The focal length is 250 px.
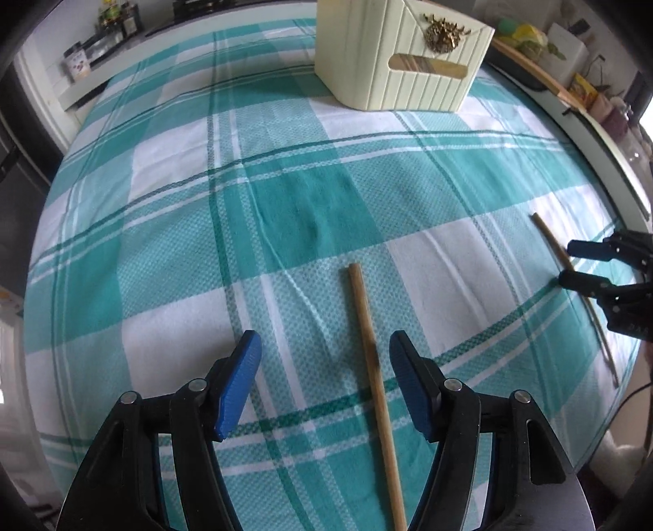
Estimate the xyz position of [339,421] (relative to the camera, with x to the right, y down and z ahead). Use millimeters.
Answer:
(8, 77, 112)

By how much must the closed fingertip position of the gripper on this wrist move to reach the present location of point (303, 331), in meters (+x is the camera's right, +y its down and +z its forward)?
(-0.011, -0.003, -0.001)

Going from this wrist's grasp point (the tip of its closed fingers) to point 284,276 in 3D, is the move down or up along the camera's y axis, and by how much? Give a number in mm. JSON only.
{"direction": "up", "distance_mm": 32}

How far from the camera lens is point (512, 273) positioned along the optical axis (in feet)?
0.49

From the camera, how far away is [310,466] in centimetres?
10.1

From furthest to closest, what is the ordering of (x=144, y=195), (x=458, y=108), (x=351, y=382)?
(x=458, y=108) > (x=144, y=195) > (x=351, y=382)

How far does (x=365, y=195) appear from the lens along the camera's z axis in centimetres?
16.5

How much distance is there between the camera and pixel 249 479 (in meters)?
0.10

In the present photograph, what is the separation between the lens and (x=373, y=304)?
0.14 m

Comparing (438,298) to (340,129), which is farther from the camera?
(340,129)

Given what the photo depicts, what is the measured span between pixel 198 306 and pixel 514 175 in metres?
0.30

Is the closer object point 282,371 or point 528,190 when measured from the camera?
point 282,371

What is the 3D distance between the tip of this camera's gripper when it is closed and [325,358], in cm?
1.2

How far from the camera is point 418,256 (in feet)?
0.49

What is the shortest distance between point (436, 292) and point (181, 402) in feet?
0.46

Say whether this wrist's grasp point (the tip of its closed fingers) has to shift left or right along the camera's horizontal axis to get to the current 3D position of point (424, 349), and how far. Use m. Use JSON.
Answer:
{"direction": "right", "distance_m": 0.056}

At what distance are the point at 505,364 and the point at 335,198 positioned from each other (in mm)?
159

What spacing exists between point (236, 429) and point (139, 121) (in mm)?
330

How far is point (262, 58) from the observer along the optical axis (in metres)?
0.26

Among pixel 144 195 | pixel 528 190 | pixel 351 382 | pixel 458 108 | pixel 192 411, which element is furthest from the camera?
pixel 458 108

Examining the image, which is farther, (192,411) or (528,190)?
(528,190)

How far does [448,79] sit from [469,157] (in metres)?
0.09

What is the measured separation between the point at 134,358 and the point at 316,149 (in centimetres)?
19.4

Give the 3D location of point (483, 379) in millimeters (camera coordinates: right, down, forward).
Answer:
(96, 66, 121)

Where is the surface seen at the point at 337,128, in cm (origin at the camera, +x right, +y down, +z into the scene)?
(1.1, -12.2, 19.2)

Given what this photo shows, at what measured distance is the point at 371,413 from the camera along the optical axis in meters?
0.11

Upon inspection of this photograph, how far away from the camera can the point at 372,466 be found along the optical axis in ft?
0.33
